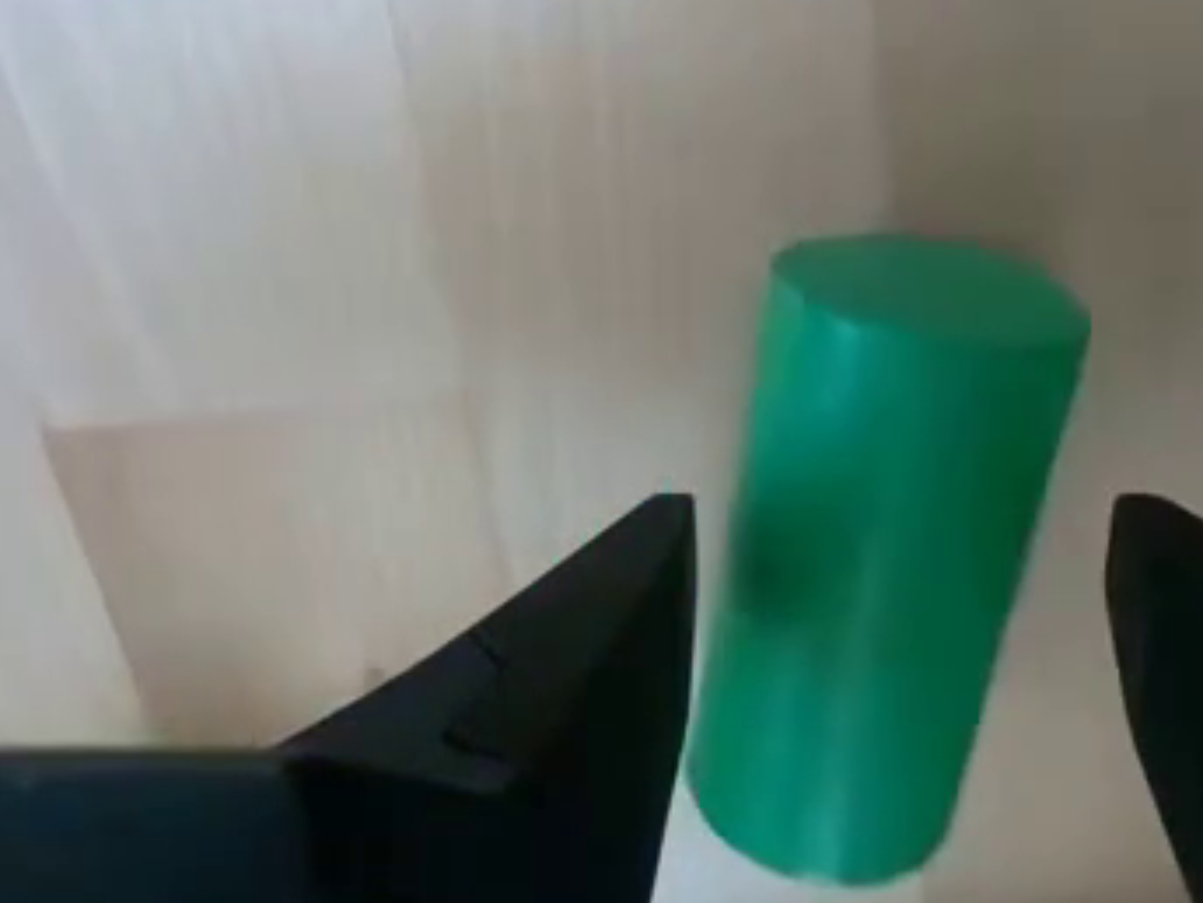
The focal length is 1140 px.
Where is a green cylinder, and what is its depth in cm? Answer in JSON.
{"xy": [914, 418], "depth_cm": 9.8}
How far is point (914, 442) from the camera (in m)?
0.098
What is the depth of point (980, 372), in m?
0.096
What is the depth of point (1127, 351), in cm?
13.2
